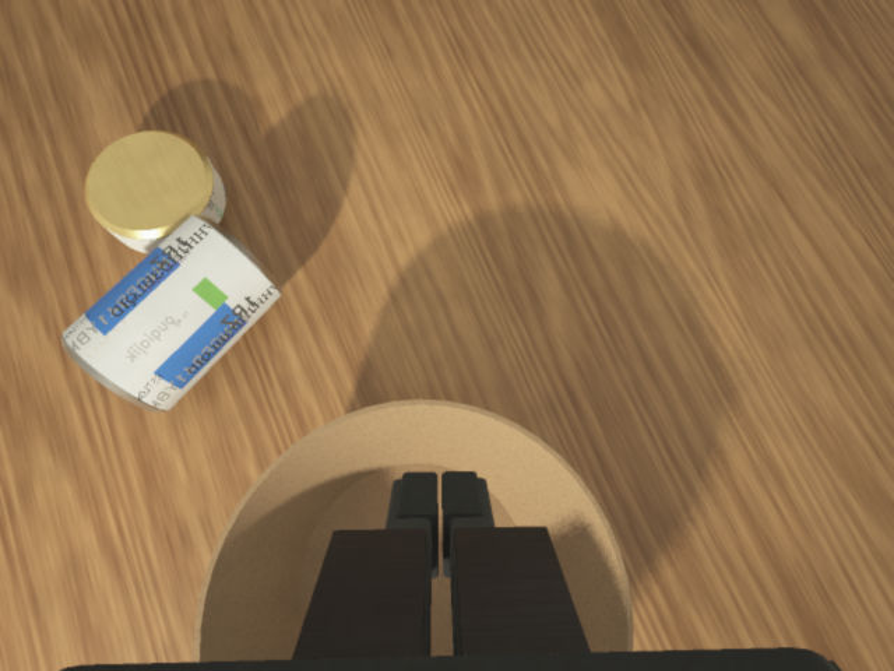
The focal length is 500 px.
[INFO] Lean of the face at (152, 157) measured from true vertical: 90°
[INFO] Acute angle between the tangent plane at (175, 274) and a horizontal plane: 0°
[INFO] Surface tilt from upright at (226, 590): 19°
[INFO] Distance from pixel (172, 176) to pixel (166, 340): 131 mm
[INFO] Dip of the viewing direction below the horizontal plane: 74°
